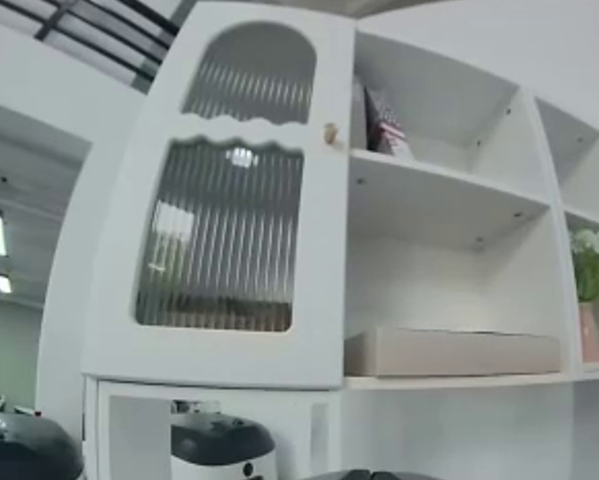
Query: The spot at pixel column 556, row 169 is how far from the camera? Round it.
Result: 0.74 metres
Query: Which sits in front relative to the camera, the spot at pixel column 569, row 194 or the spot at pixel column 521, row 44?
Result: the spot at pixel column 569, row 194
Query: What's the depth of the spot at pixel column 457, row 295 in this frame? Round it.
Result: 0.62 metres
